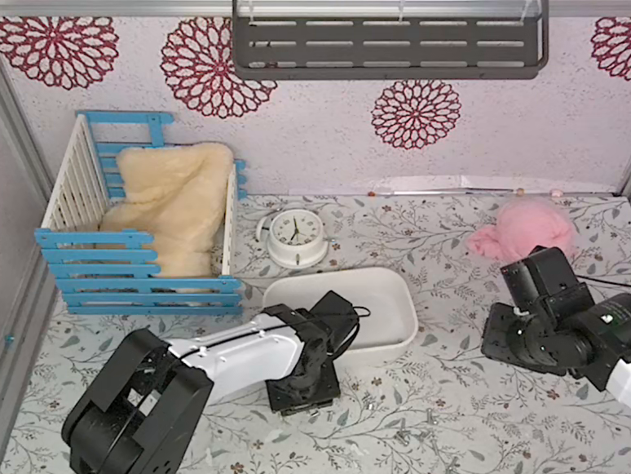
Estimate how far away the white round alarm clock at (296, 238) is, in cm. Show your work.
Opposite edges: (268, 248), (325, 229)
Physical span ~ 11.2 cm
Apparent span = sqrt((325 - 268)**2 + (248 - 229)**2) = 60 px
Focal length ~ 610 px
Distance from the camera = focal length * physical span / apparent span = 610 * 11.2 / 60 = 113.9 cm
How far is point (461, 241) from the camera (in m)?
1.170
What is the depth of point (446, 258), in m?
1.144
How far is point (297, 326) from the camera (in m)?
0.693
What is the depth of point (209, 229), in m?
1.063
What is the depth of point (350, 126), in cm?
117.4
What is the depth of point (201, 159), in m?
1.129
